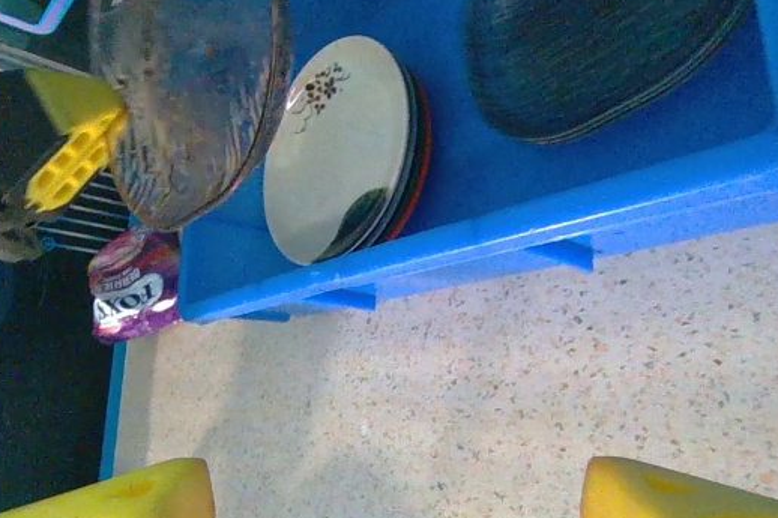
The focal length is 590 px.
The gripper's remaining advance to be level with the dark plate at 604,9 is 23.4 cm.
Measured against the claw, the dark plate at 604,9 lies right.
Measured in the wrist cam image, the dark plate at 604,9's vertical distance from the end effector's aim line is 6.1 cm up.
